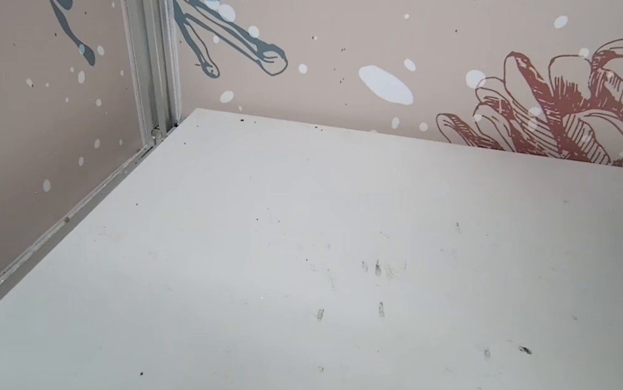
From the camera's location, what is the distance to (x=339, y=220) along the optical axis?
0.357m

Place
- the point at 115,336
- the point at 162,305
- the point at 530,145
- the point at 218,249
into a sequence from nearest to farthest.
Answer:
1. the point at 115,336
2. the point at 162,305
3. the point at 218,249
4. the point at 530,145

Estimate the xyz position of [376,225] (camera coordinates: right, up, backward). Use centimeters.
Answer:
(5.0, -2.4, -35.4)

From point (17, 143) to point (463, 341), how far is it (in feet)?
1.209

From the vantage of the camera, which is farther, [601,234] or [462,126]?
[462,126]

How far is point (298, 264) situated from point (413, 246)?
0.092 meters

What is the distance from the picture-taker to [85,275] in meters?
0.280

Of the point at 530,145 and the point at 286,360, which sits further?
the point at 530,145

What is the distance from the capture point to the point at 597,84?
1.489 feet

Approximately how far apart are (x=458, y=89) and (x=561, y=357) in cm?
28.6

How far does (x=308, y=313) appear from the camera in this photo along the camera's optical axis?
0.274 metres

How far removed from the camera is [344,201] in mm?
380

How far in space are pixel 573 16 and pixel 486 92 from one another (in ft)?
0.307

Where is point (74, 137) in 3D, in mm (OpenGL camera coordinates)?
(-239, 54, -404)

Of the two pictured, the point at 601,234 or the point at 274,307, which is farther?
the point at 601,234

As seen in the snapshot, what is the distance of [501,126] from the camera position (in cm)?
48.6

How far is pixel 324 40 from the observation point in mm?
474

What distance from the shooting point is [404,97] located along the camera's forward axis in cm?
48.9

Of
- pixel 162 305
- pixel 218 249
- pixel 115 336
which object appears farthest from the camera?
pixel 218 249

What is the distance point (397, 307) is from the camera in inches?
11.23

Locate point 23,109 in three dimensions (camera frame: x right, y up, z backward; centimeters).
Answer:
(-24.6, 6.8, -33.9)

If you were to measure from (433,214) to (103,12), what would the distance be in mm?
374

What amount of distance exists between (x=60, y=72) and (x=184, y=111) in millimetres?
178
